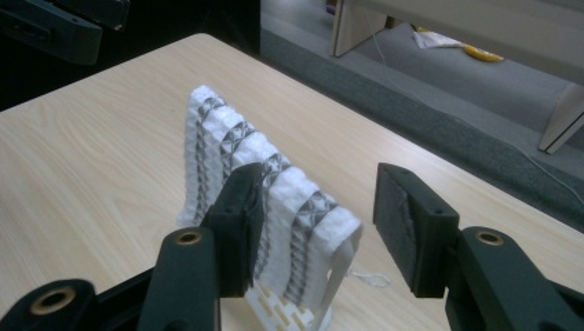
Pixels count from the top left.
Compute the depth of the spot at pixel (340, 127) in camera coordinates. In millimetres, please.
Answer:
478mm
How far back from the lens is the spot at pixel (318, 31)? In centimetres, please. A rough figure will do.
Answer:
201cm
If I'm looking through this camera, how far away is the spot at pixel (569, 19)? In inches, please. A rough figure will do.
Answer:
43in
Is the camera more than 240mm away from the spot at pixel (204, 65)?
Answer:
Yep
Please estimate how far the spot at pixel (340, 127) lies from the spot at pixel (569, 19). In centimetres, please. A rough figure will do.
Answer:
123cm
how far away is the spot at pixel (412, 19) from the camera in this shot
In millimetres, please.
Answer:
1443mm
